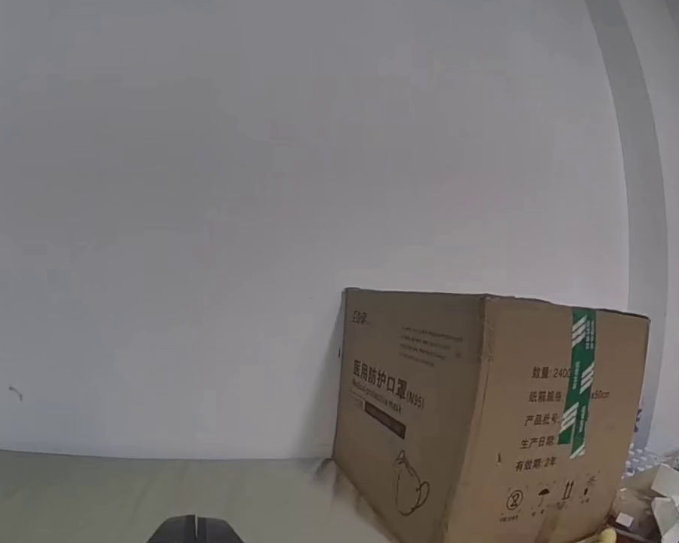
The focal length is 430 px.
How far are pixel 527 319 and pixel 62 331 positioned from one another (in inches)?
42.65

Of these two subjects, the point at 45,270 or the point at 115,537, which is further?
the point at 45,270

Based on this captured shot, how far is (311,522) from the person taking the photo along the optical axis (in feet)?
2.622

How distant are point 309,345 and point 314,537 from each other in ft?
1.864

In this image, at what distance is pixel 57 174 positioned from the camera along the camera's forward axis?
97.5 cm

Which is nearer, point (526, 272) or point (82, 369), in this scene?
point (82, 369)

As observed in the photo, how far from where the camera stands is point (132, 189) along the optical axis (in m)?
1.051

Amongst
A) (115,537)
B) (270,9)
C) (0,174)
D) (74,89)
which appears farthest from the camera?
(270,9)

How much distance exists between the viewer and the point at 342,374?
122.9 centimetres

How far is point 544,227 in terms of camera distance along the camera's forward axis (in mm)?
1548

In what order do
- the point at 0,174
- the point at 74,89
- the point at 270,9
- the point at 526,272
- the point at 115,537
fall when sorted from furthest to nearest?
1. the point at 526,272
2. the point at 270,9
3. the point at 74,89
4. the point at 0,174
5. the point at 115,537

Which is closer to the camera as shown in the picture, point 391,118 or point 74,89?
point 74,89

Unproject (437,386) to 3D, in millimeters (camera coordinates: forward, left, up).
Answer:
(781, -189, -202)

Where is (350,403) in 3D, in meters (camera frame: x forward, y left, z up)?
(1.155, -0.039, -0.355)

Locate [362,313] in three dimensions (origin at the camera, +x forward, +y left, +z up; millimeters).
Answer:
(1146, -63, -107)

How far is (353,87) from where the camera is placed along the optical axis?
1.299 m

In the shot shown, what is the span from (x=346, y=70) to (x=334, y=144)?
0.262 metres

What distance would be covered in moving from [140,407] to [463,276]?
42.15 inches

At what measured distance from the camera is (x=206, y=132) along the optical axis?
3.715 feet

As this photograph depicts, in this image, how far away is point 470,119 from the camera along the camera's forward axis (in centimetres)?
145.0

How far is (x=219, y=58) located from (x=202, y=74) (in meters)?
0.076

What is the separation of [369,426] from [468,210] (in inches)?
30.83

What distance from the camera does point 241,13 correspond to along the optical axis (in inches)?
46.83
